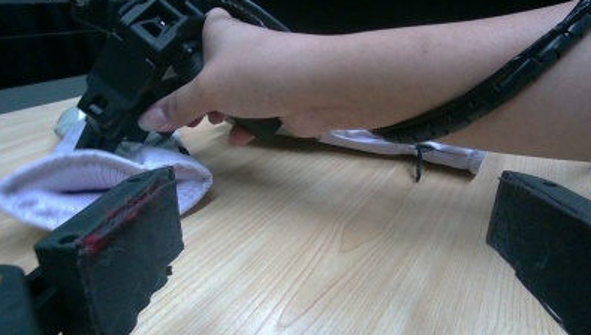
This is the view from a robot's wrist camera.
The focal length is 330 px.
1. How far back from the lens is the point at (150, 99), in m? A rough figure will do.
0.22
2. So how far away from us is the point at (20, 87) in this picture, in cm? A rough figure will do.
135
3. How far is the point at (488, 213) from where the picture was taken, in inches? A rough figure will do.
9
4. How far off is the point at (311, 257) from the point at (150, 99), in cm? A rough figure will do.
15
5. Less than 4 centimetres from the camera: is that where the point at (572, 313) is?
No
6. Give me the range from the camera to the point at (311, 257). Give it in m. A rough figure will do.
0.19
